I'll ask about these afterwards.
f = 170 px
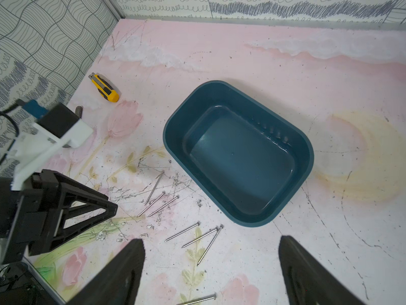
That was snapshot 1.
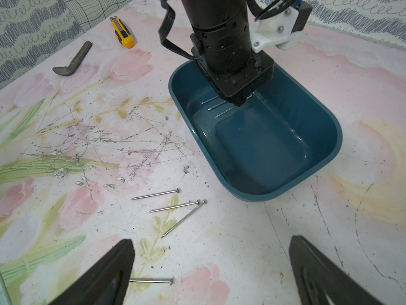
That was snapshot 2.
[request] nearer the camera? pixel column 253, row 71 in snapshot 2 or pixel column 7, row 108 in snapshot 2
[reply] pixel column 253, row 71 in snapshot 2
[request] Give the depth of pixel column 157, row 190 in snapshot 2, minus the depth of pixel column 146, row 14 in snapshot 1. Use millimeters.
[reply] -329
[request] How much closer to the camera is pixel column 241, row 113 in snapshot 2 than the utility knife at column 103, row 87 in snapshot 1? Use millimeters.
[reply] 191
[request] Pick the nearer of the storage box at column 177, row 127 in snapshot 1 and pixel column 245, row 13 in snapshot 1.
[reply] storage box at column 177, row 127 in snapshot 1
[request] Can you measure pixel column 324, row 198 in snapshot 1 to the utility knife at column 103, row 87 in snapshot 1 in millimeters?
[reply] 592
